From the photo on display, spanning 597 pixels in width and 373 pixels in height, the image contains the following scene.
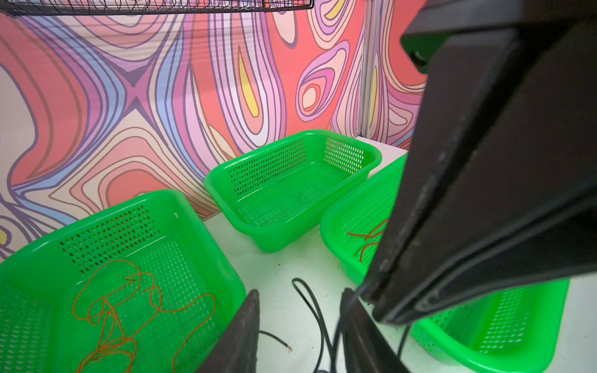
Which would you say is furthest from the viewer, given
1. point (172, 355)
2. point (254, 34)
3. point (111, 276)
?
point (254, 34)

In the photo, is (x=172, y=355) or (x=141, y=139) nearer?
(x=172, y=355)

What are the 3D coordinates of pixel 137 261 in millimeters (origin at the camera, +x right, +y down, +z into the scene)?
(-324, 146, 414)

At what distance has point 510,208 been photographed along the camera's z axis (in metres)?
0.040

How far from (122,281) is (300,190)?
1.314 feet

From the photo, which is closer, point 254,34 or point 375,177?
point 375,177

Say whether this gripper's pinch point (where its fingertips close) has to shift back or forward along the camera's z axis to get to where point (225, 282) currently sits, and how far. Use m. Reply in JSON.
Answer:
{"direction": "forward", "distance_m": 0.173}

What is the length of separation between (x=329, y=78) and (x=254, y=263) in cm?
56.2

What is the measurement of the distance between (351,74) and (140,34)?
596 mm

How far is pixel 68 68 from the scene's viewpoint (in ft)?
1.047

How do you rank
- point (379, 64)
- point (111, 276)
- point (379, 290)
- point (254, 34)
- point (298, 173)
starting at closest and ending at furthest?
1. point (379, 290)
2. point (111, 276)
3. point (254, 34)
4. point (298, 173)
5. point (379, 64)

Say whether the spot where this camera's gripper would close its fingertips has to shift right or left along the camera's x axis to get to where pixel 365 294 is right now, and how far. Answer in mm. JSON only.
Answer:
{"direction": "right", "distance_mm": 23}

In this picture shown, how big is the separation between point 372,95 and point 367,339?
0.836 m

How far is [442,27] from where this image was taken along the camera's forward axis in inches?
2.35

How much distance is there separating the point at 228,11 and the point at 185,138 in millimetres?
246

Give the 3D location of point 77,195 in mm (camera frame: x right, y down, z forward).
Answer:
(-397, 20, 371)

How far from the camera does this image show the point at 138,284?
372mm

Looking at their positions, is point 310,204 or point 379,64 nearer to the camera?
point 310,204

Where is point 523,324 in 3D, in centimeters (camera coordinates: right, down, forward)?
(23.4, 13.8, 21.8)

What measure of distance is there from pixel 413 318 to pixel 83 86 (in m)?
0.506

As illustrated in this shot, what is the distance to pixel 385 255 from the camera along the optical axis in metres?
0.065

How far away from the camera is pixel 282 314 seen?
1.046ft

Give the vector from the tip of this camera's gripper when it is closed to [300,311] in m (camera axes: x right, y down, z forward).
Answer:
(0.000, 0.133, 0.226)

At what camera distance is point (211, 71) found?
0.448 m

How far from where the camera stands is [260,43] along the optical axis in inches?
19.48

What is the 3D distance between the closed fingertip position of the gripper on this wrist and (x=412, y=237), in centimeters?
6.0

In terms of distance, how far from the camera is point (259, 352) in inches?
11.11
